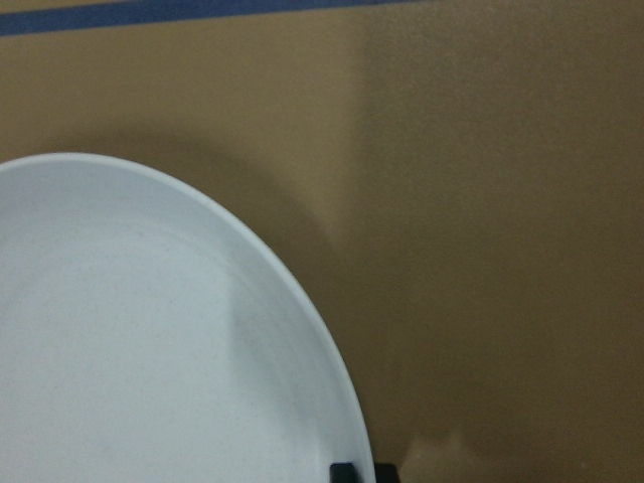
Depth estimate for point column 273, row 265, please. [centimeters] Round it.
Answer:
Maybe 16 centimeters.
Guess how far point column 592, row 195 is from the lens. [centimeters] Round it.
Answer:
About 15 centimeters from the camera.
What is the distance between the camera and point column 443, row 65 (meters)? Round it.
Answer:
Maybe 0.16 meters.
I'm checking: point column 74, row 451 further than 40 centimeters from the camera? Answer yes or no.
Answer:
No.
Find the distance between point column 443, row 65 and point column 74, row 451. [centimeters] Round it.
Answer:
21 centimeters or so.
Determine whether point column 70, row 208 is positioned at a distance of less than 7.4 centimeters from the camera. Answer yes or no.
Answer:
No.
